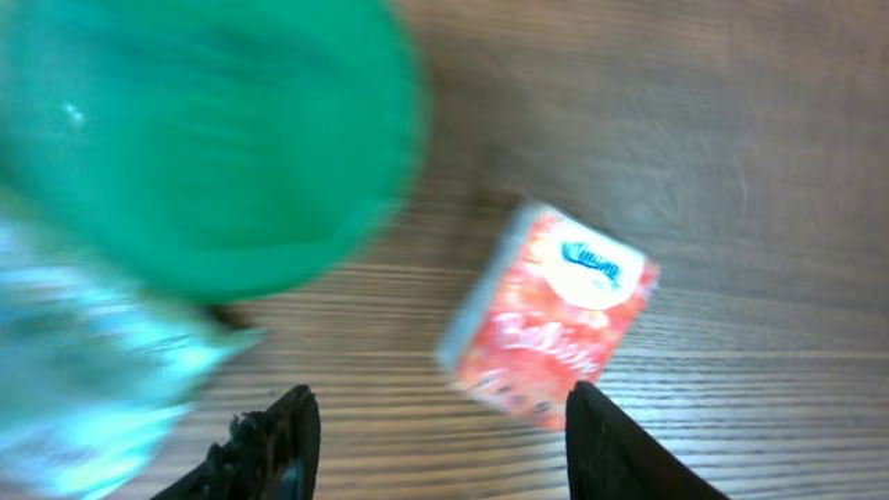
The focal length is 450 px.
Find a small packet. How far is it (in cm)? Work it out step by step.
Location: (566, 285)
Opposite edges: (495, 406), (596, 232)
Size in pixels = sqrt((596 - 495)**2 + (406 - 232)**2) = 201 px
Actual size ~ 6.4 cm
Depth = focal length * actual size / size in pixels = 450 * 6.4 / 201 = 14.3 cm
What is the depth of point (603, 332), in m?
0.147
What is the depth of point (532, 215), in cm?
13.8
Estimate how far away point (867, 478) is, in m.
0.239
